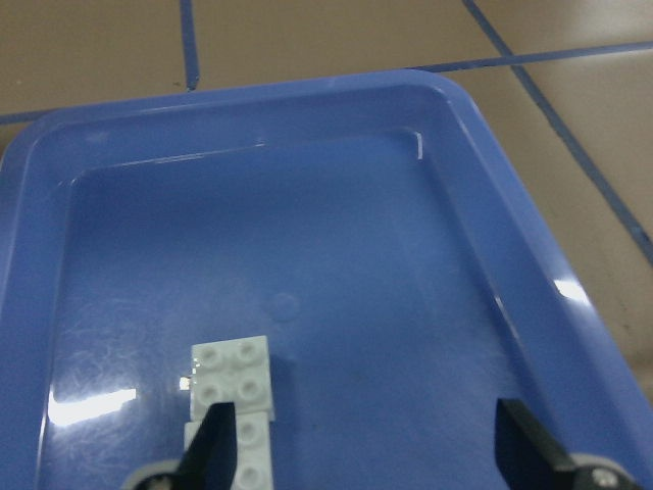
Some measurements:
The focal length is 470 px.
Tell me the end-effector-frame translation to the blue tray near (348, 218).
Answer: Left 0.001 m, up 0.060 m, forward 0.121 m
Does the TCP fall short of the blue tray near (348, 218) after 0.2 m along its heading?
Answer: No
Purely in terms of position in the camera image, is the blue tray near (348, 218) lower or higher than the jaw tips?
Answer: Higher
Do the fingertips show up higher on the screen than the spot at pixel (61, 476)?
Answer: Yes
